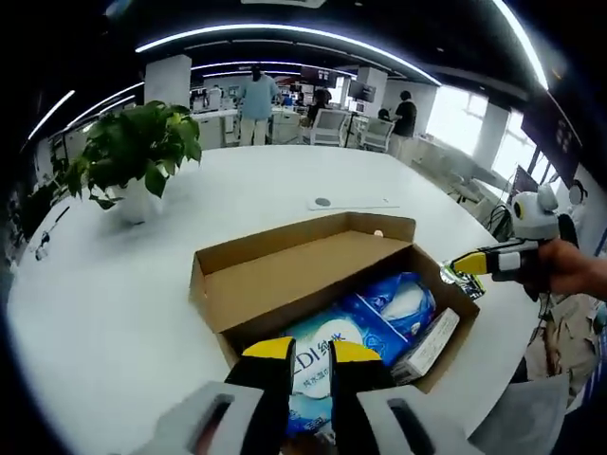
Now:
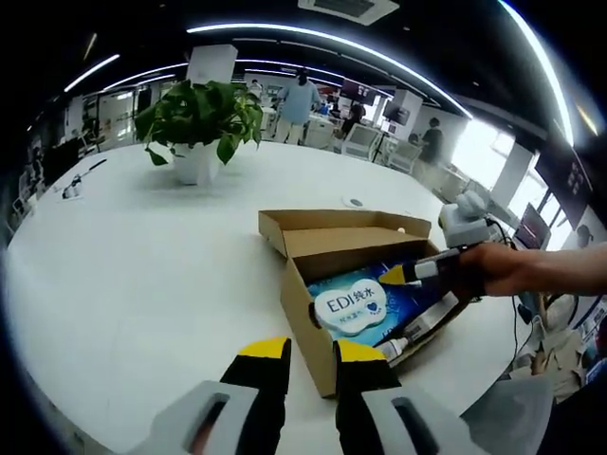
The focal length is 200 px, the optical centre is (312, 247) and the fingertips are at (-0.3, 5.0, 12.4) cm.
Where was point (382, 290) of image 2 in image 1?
[357, 331]
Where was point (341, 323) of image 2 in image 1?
[306, 388]
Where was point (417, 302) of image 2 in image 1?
[405, 336]
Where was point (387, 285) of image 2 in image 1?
[364, 322]
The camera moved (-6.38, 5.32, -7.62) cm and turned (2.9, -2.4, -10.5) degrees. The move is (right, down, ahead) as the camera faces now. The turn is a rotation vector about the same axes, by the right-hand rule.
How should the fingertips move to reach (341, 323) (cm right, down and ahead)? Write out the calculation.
Match in image 1: (306, 388)
Lens distortion: too large to triangulate
Depth ≈ 23.5 cm
Right of the camera ≈ 3.6 cm
Down from the camera ≈ 9.5 cm
Offset = (right, down, depth) - fingertips = (3.6, 9.5, 23.5) - (-0.3, 5.0, 12.4) = (3.9, 4.5, 11.1) cm
Between the fingers? no
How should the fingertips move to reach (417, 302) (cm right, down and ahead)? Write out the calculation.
Match in image 1: (405, 336)
Lens distortion: too large to triangulate
Depth ≈ 27.5 cm
Right of the camera ≈ 16.5 cm
Down from the camera ≈ 8.7 cm
Offset = (right, down, depth) - fingertips = (16.5, 8.7, 27.5) - (-0.3, 5.0, 12.4) = (16.8, 3.7, 15.1) cm
Between the fingers? no
